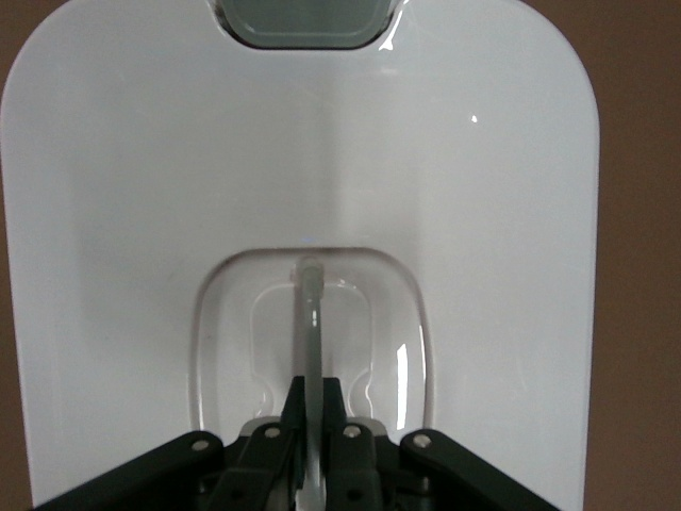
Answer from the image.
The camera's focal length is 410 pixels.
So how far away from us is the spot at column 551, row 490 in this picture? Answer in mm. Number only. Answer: 178
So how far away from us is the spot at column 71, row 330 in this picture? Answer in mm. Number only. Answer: 158
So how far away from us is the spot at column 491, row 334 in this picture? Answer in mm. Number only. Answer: 166
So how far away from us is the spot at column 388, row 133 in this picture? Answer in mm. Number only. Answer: 152
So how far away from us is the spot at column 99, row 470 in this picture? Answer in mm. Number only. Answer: 166
